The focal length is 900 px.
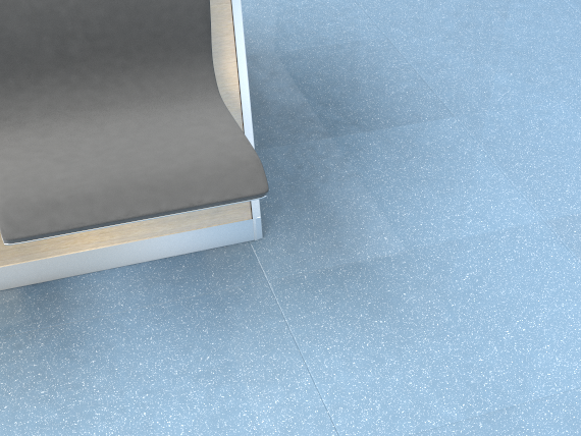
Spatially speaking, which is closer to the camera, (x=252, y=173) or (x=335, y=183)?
(x=252, y=173)

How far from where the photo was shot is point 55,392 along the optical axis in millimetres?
1806

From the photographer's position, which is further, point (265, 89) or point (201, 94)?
point (265, 89)

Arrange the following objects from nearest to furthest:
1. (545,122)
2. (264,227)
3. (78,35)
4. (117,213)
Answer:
(117,213), (78,35), (264,227), (545,122)

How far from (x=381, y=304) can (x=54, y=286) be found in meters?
0.73

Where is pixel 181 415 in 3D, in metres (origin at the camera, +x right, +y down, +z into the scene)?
(-0.21, 0.39, 1.78)

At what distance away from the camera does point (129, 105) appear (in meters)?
1.91

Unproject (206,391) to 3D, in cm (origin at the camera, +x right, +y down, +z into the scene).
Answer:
(-17, 35, 182)

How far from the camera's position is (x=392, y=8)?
3136mm

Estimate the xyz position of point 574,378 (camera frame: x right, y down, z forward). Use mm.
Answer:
(593, 335, 1887)

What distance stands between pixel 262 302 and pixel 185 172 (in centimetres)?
44

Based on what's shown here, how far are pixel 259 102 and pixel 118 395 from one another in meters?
1.12

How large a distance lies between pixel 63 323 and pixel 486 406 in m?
0.90

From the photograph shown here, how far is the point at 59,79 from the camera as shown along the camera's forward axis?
1.87 meters

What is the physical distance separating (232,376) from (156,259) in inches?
15.5

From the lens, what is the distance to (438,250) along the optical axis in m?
2.18

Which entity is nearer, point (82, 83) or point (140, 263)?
point (82, 83)

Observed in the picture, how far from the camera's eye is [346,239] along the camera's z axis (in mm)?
2192

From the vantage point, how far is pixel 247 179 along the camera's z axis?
171cm

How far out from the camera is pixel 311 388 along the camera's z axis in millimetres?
1839

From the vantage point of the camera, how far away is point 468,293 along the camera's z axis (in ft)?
6.78

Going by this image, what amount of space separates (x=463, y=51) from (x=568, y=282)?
3.53ft

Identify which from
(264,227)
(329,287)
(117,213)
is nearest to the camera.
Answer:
(117,213)
